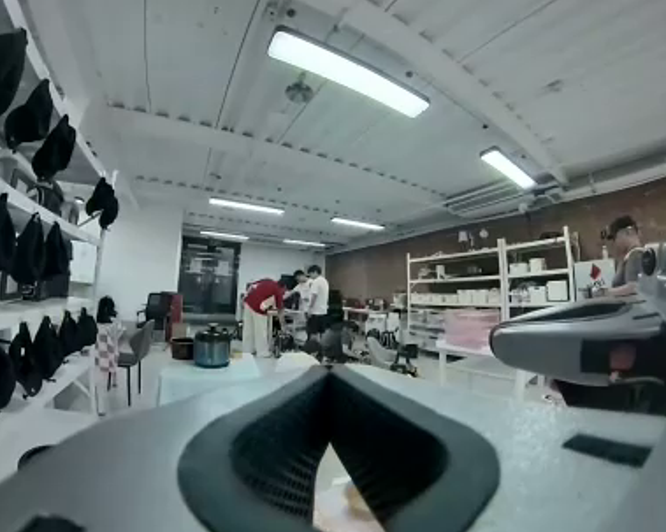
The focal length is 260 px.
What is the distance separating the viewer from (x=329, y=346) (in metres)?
4.135

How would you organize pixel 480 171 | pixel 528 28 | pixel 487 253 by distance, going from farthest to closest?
pixel 487 253
pixel 480 171
pixel 528 28

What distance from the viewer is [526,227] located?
365.5cm

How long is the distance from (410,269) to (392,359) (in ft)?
10.786

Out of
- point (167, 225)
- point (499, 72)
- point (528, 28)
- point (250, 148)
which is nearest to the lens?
point (528, 28)

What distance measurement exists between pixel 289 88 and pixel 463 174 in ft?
9.674

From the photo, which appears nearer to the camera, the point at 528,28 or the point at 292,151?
the point at 528,28

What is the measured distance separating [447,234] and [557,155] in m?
2.435

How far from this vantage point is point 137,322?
4.235m

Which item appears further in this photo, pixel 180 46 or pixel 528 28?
pixel 180 46

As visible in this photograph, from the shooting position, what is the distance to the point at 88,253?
3.893 m

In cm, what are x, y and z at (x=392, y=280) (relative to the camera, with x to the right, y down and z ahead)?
(126.9, 30.9, 560.2)

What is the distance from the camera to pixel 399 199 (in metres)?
4.551

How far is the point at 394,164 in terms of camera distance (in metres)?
3.367

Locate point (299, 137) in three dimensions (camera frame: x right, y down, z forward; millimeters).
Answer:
(-381, -1476, 2810)

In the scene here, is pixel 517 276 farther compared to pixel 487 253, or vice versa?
pixel 487 253

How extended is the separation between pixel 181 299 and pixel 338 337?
304.3 cm

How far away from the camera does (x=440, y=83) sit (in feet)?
5.165

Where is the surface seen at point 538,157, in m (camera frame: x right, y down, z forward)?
(2.449, -1.217, 2.530)

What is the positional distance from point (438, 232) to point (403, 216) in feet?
2.543

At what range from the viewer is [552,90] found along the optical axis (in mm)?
1660

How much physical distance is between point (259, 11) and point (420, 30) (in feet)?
3.598

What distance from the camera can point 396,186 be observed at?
3986 millimetres
